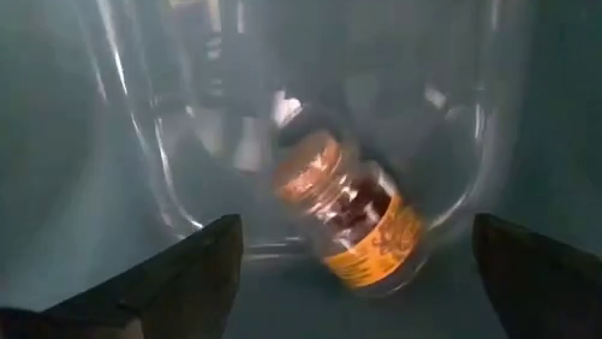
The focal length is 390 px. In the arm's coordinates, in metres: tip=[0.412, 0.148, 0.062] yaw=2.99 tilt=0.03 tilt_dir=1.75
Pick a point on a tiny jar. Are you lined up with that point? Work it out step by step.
Tiny jar: pixel (346, 221)
Spot straight below the gripper: (349, 164)
Error right in the picture ≈ -0.001 m
Error up in the picture ≈ -0.021 m
Picture right, in the arm's axes = (cos(yaw), sin(yaw)) = (cos(2.99), sin(2.99)) = (-0.989, 0.151)
Picture up, in the arm's axes = (-sin(yaw), cos(yaw)) = (-0.151, -0.989)
Move = error right × picture right + error up × picture up = -0.001 × (-0.989, 0.151) + (-0.021) × (-0.151, -0.989) = (0.004, 0.021) m
New position = tip + move = (0.412, 0.148) + (0.004, 0.021) = (0.416, 0.169) m
Distance to move = √(0.004² + 0.021²) = 0.021 m
Lined up (within 0.02 m)? 0.021 ≥ 0.02, so no
